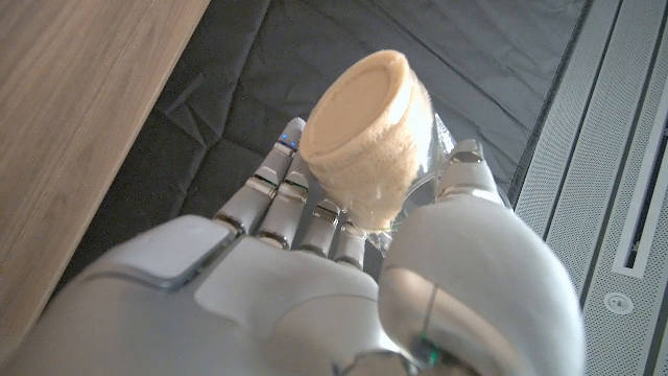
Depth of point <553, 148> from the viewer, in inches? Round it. 49 in
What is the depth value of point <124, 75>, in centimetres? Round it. 30 cm
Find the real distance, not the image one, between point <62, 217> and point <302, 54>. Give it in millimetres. 450 mm
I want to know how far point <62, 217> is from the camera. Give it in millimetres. 313 mm
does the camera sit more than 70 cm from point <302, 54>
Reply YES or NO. NO
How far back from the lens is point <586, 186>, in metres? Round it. 1.13 m
